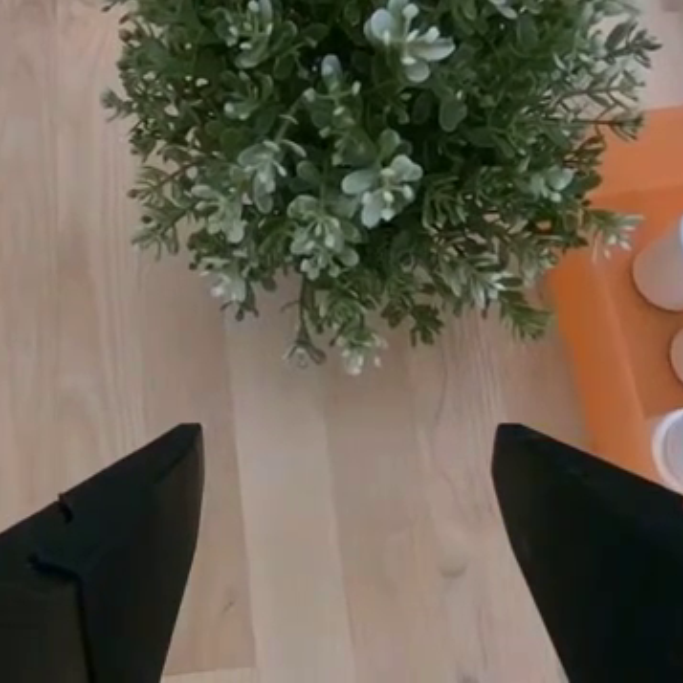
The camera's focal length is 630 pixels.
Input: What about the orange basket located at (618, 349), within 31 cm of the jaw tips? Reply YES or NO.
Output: YES.
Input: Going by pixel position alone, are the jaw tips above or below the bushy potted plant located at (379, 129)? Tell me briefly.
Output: The jaw tips appear below the bushy potted plant located at (379, 129) in the photo.
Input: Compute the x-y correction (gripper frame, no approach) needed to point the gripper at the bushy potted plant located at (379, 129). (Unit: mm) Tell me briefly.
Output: Move 14 mm right and 50 mm up.
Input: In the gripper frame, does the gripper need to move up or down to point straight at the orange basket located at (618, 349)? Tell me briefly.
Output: It's down.
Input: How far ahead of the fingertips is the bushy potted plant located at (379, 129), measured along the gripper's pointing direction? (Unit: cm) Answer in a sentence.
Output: The fingertips would draw even with the bushy potted plant located at (379, 129) after a forward move of 8.2 cm.
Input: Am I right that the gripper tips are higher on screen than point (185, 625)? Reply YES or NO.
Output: YES.
